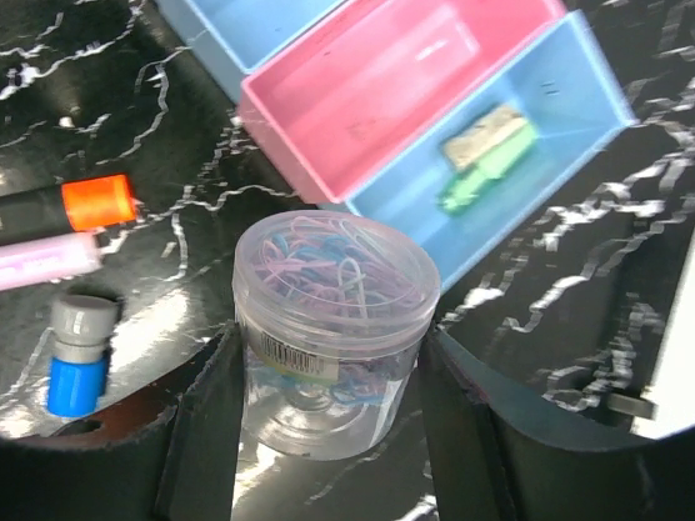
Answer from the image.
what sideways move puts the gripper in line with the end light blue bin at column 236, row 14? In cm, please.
left: 6 centimetres
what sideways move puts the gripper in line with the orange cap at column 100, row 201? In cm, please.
left: 13 centimetres
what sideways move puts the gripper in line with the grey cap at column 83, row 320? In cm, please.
left: 14 centimetres
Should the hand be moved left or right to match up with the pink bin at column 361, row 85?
right
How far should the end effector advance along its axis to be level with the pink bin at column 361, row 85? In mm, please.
214 millimetres
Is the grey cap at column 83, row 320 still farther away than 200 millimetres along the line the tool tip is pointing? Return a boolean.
false
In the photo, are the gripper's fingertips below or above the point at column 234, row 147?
below
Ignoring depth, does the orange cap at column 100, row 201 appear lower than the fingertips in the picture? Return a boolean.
false
